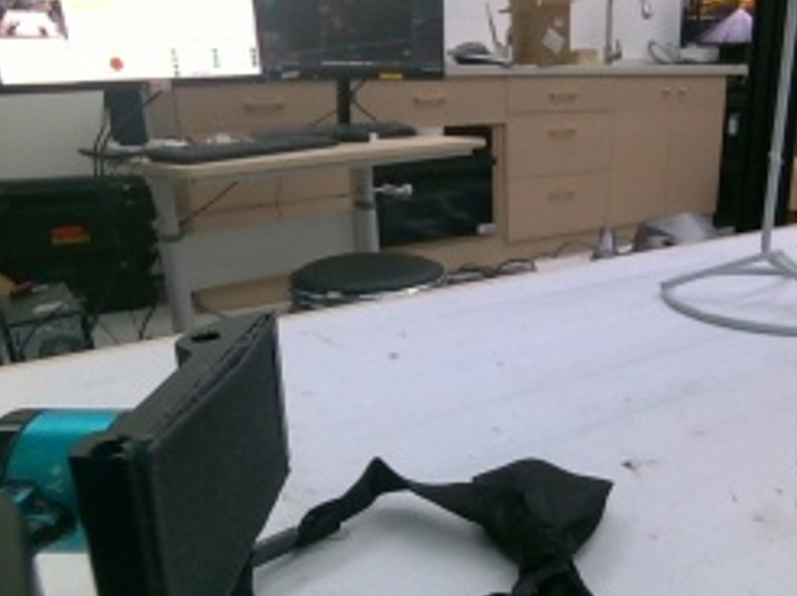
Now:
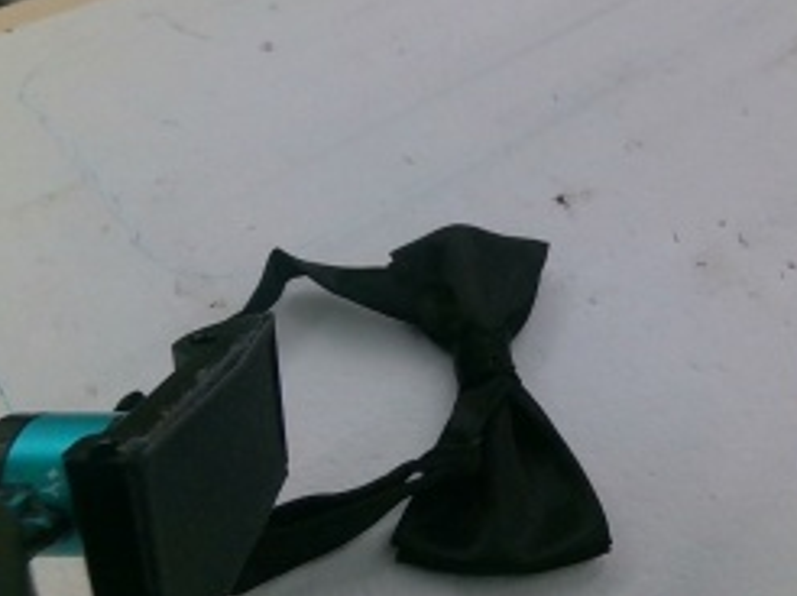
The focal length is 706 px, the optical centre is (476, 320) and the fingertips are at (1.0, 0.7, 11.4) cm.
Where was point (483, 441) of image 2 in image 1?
out of view
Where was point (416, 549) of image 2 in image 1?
out of view
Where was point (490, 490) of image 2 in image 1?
out of view
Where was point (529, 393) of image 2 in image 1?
[583, 581]
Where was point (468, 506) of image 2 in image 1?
out of view
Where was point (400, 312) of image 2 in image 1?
[473, 514]
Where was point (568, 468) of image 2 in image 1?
out of view
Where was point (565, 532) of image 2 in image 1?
out of view
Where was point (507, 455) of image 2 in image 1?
out of view
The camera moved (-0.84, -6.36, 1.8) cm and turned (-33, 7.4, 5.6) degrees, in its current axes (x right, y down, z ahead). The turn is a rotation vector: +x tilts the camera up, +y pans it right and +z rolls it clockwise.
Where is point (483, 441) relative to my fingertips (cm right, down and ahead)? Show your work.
Match in image 1: out of view, so can't triangulate
Depth by eye ≈ 17.0 cm
Right of the camera = (x − centre x) × depth / focal length = (483 − 476) × 17.0 / 706 = 0.2 cm
Down from the camera = (y − centre y) × depth / focal length = (441 − 320) × 17.0 / 706 = 2.9 cm
From the fingertips = (right, down, depth) − fingertips = (0.2, 2.9, 17.0) − (1.0, 0.7, 11.4) = (-0.8, 2.2, 5.6) cm
Between the fingers? no
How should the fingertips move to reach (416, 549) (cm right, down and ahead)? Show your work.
Match in image 1: out of view, so can't triangulate
Depth by eye ≈ 15.8 cm
Right of the camera = (x − centre x) × depth / focal length = (416 − 476) × 15.8 / 706 = -1.3 cm
Down from the camera = (y − centre y) × depth / focal length = (549 − 320) × 15.8 / 706 = 5.1 cm
From the fingertips = (right, down, depth) − fingertips = (-1.3, 5.1, 15.8) − (1.0, 0.7, 11.4) = (-2.3, 4.4, 4.4) cm
Between the fingers? no
